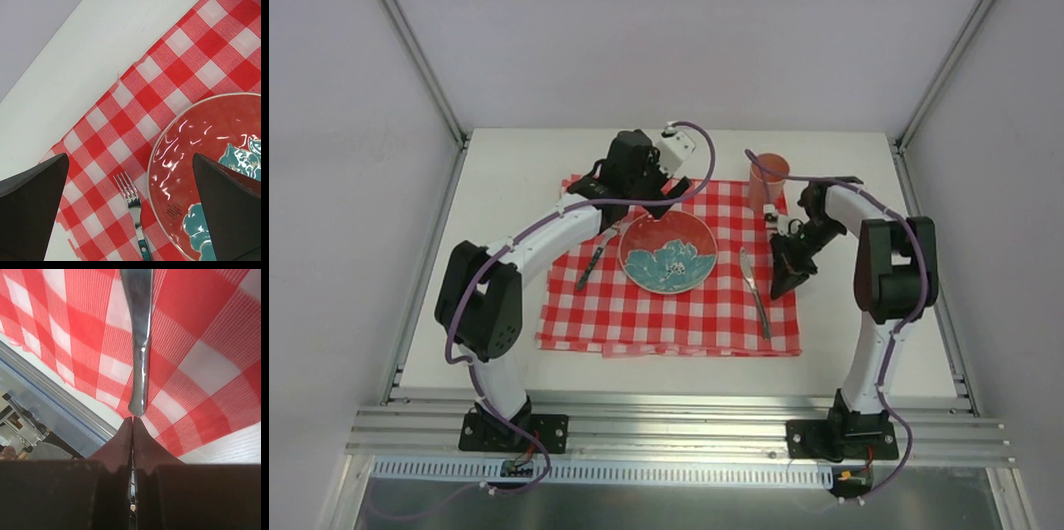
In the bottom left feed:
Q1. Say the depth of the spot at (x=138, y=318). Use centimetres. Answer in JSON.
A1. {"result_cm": 12.4}

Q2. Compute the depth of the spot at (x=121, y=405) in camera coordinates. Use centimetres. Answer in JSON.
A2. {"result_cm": 23.6}

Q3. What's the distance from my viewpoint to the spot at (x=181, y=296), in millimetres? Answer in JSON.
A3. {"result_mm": 98}

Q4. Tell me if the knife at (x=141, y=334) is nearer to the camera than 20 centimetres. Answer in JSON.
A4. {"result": true}

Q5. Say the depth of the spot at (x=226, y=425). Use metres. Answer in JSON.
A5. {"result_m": 0.134}

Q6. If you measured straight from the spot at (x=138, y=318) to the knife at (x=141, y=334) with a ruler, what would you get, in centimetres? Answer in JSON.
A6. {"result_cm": 1.1}

